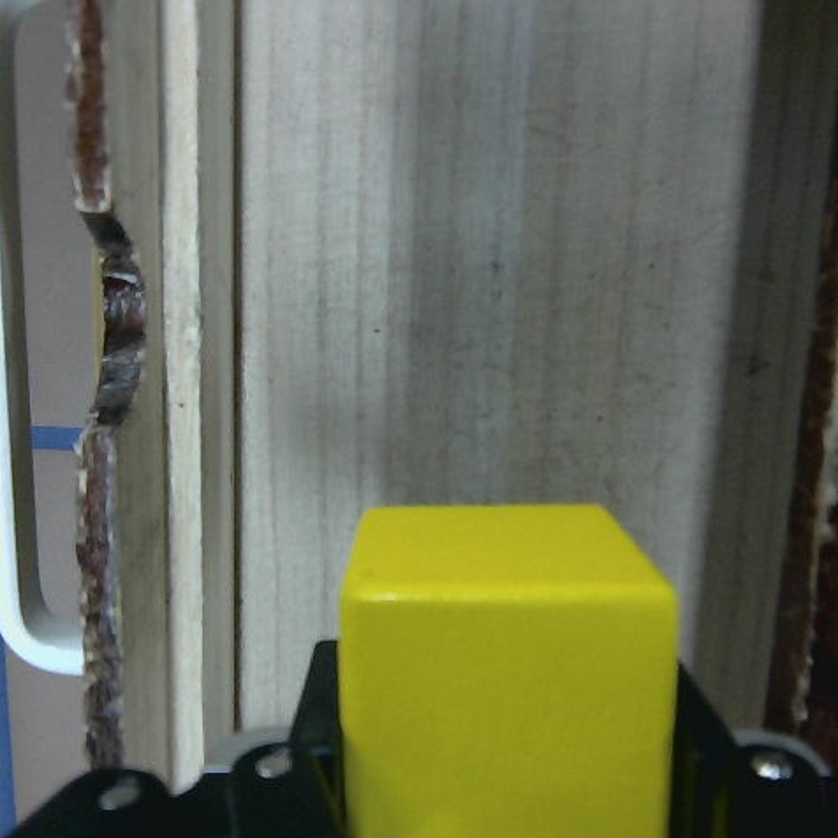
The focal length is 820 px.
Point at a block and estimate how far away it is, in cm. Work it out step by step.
Position in the image: (507, 661)
Edge pixels: (340, 675), (675, 675)
Size in the image = 675 - 340 = 335 px
Physical size ≈ 4.9 cm
Depth = focal length · physical size / size in the image = 820 · 4.9 / 335 = 12.0 cm
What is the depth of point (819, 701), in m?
0.154
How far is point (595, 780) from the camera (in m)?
0.120
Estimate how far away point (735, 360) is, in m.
0.228
